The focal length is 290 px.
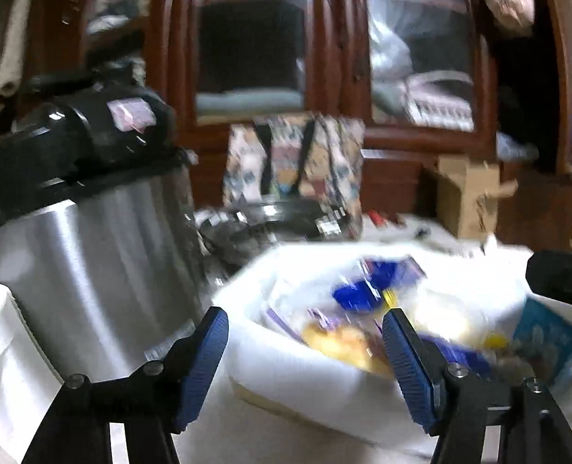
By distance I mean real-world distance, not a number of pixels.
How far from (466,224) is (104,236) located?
547mm

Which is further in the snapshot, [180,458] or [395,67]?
[395,67]

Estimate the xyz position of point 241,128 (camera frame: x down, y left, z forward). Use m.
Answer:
(-0.184, 0.080, 0.482)

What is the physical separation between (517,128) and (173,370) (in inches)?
32.26

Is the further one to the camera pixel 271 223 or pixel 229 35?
pixel 229 35

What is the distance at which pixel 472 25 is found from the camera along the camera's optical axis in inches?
17.23

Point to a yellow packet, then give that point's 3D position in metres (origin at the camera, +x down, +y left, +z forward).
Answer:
[337,345], at (0.076, -0.034, 0.180)

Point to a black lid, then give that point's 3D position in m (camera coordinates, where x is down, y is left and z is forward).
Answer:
[75,135], at (-0.056, 0.123, 0.126)

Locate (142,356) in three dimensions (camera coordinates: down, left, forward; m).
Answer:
(0.099, 0.118, 0.196)

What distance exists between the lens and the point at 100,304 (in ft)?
0.551

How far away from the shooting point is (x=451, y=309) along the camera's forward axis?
0.191 metres

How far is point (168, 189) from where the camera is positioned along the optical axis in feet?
0.690

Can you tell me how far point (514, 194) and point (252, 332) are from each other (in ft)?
2.349

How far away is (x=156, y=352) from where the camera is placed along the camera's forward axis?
8.07 inches

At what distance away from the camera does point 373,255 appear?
0.733 feet

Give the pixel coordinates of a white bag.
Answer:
[323,400]

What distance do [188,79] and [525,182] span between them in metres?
0.865

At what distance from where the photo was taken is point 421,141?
0.561 meters

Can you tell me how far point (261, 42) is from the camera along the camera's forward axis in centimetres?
54.4

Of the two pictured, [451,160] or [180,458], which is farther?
[451,160]

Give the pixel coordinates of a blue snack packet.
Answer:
(365, 294)
